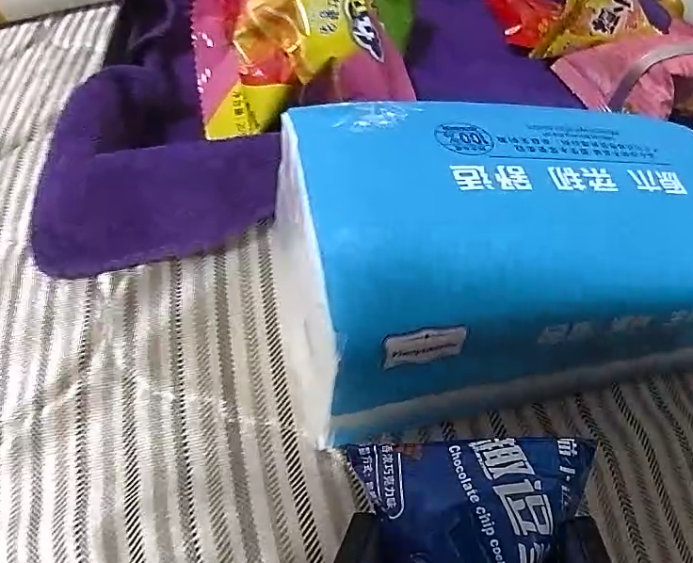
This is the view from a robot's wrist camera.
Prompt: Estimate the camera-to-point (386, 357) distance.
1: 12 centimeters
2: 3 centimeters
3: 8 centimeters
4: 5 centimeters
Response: 1

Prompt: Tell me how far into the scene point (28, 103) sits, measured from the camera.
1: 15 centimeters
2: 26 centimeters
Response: 2

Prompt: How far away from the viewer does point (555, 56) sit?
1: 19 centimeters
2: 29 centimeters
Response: 2

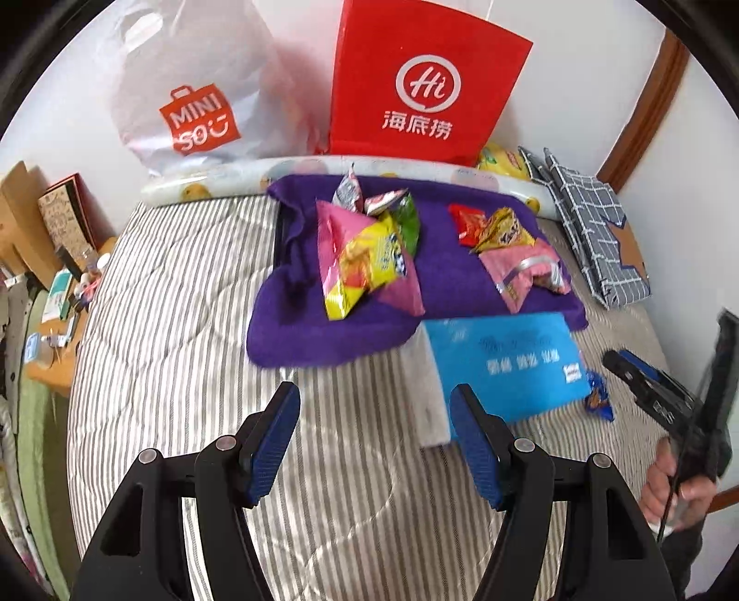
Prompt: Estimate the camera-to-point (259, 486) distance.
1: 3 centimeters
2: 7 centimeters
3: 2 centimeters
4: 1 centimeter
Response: 2

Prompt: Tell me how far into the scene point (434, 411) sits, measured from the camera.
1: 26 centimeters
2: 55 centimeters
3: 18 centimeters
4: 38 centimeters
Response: 3

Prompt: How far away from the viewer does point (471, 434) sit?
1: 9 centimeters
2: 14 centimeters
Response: 1

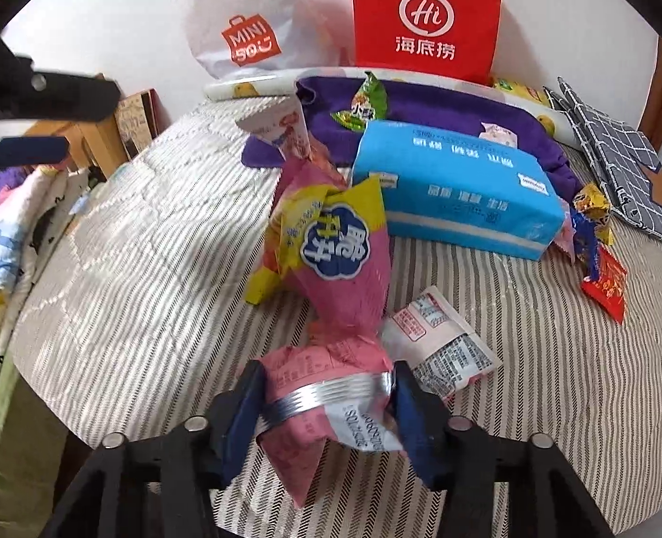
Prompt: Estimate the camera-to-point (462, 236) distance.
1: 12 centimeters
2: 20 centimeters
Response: 2

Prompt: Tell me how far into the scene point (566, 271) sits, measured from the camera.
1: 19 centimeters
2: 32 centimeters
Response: 1

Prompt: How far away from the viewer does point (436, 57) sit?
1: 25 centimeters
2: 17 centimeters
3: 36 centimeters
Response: 3

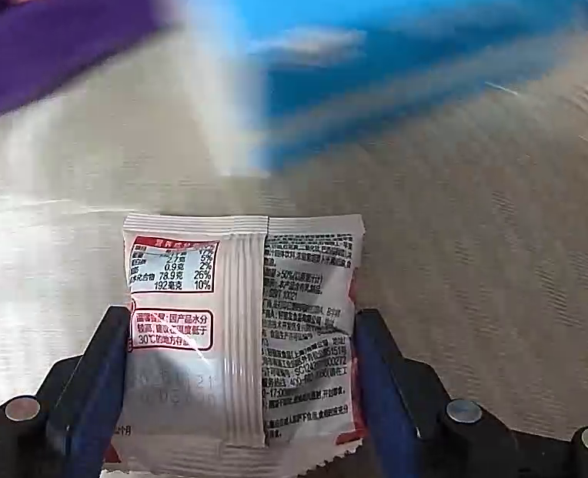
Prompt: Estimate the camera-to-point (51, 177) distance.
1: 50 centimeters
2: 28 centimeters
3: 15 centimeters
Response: 3

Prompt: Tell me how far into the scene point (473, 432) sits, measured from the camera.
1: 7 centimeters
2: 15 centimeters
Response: 1

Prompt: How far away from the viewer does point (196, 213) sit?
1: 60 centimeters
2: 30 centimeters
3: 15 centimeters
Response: 3

